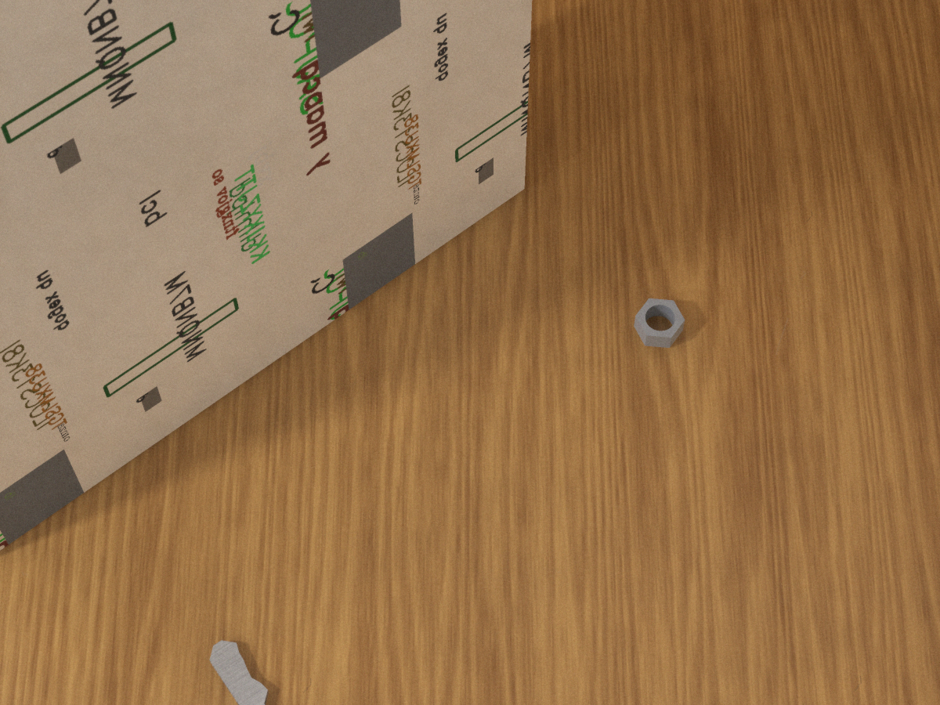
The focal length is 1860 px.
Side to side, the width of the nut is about 14 millimeters.
